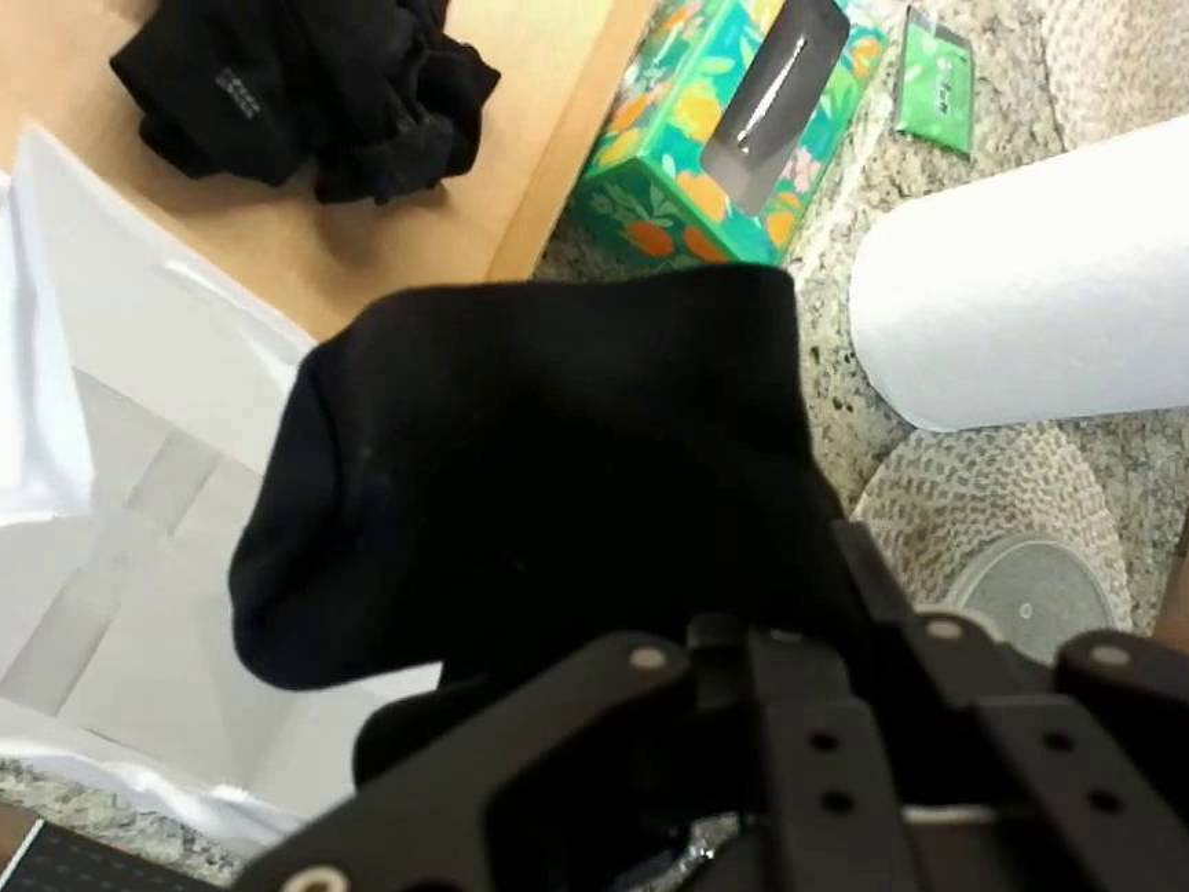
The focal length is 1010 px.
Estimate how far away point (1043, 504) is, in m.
0.758
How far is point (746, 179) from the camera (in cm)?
61.5
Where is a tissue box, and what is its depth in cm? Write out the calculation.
Pixel: (673, 204)
Opposite edges: (627, 76), (824, 171)
Size in the image = sqrt((824 - 627)^2 + (171 - 76)^2) = 219 px
Actual size: about 13.8 cm
Depth = focal length * actual size / size in the image = 1010 * 13.8 / 219 = 63.6 cm
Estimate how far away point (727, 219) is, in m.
0.604
